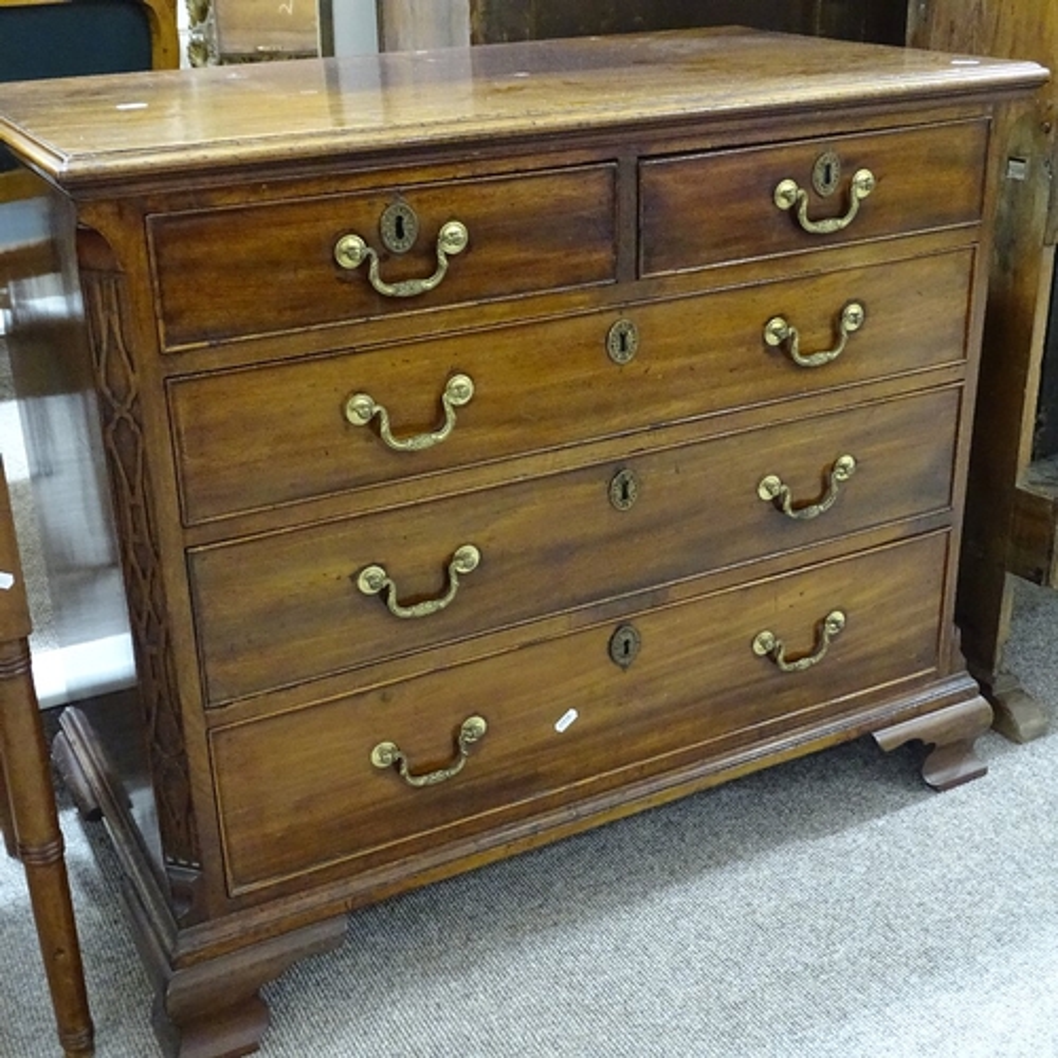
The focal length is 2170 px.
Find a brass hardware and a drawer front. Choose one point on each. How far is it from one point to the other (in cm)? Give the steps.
Brass hardware: at (407, 286), depth ≈ 202.5 cm
Drawer front: at (551, 384), depth ≈ 215.0 cm
Difference in the image plane ≈ 15.9 cm
Depth difference = 215.0 - 202.5 = 12.5 cm
Straight-line distance = √(difference in the image plane² + depth difference²) = √(15.9² + 12.5²) = 20.2 cm
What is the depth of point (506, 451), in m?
2.150
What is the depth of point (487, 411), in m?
2.122
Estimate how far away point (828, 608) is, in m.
2.456
